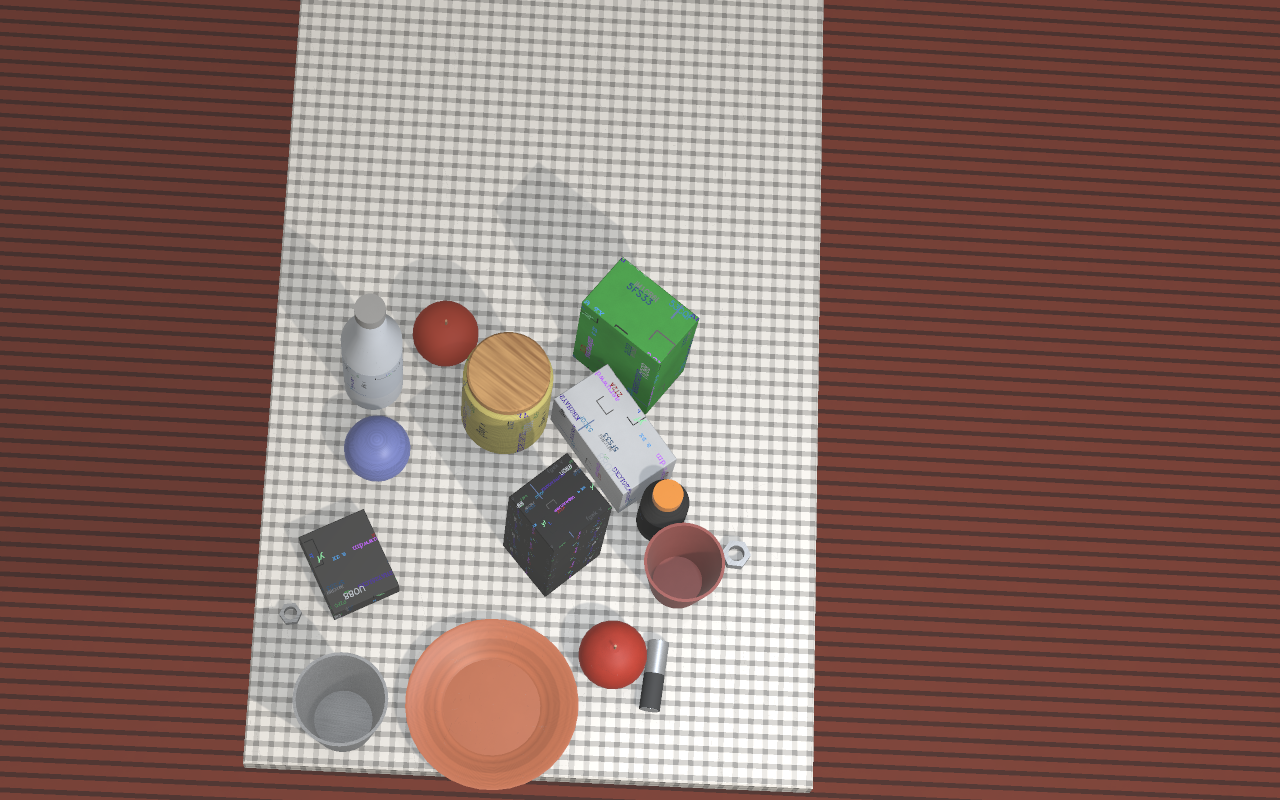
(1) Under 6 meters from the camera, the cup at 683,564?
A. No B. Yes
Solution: B
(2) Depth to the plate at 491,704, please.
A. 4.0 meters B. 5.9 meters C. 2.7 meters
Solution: C
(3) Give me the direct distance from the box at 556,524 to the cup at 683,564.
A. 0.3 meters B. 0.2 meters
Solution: B
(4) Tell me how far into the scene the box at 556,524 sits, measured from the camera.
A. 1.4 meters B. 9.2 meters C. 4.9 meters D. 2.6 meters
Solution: D
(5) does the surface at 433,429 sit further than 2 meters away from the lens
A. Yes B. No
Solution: A
